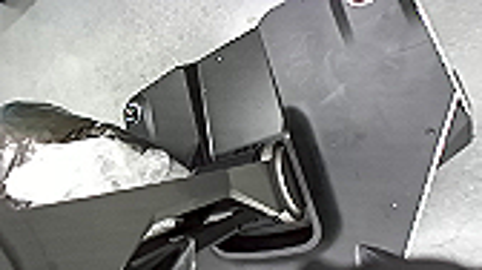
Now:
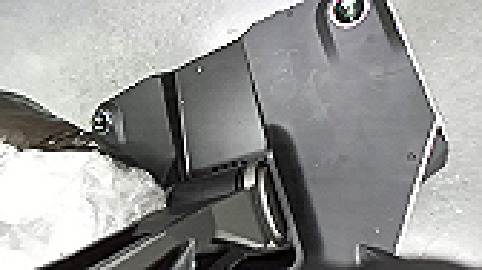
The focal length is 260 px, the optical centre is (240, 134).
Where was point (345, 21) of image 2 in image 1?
[360, 1]
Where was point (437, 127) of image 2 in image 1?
[457, 99]
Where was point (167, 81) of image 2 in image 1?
[190, 72]
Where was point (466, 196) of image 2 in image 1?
out of view
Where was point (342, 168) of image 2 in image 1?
[359, 145]
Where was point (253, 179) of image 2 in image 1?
[270, 155]
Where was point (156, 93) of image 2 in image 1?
[180, 84]
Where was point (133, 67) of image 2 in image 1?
[160, 61]
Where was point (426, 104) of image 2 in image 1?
[445, 78]
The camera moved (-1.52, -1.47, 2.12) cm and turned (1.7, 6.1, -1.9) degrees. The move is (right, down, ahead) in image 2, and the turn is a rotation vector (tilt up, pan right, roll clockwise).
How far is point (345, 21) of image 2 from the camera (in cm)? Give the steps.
Match in image 1: (360, 1)
Lens distortion: small
With the camera's turn undone = (360, 1) rotated by (-1.7, -6.1, 1.9) degrees = (330, 19)
Shift in x = 330 - 345 = -15 px
Pixels from centre = 330 - 240 = 90 px
Depth = (focal length * move right - pixels from centre * move ahead) / shift = (260 * (-1.52) - 90 * 2.12) / (-15) = (-395.2 - 190.8) / (-15) = -586 / (-15) = 39.1 cm
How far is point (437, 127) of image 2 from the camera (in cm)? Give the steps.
Match in image 1: (457, 99)
Lens distortion: small
With the camera's turn undone = (457, 99) rotated by (-1.7, -6.1, 1.9) degrees = (414, 115)
Shift in x = 414 - 437 = -23 px
Pixels from centre = 414 - 240 = 174 px
Depth = (focal length * move right - pixels from centre * move ahead) / shift = (260 * (-1.52) - 174 * 2.12) / (-23) = (-395.2 - 368.88) / (-23) = -764.08 / (-23) = 33.2 cm
